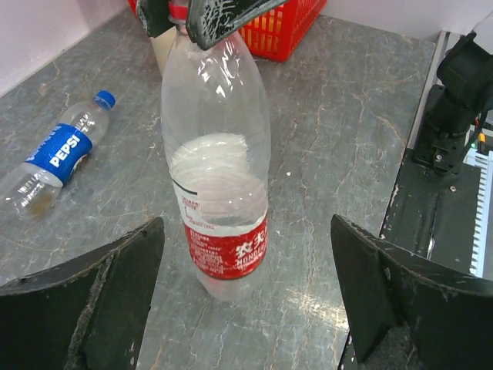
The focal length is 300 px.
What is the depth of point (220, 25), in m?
0.119
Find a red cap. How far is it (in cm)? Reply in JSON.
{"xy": [179, 11], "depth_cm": 13.2}
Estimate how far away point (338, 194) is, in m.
0.443
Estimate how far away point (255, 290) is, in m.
0.370
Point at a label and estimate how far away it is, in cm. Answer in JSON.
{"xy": [65, 146], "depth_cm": 42.8}
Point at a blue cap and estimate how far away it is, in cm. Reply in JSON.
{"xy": [105, 99], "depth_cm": 49.5}
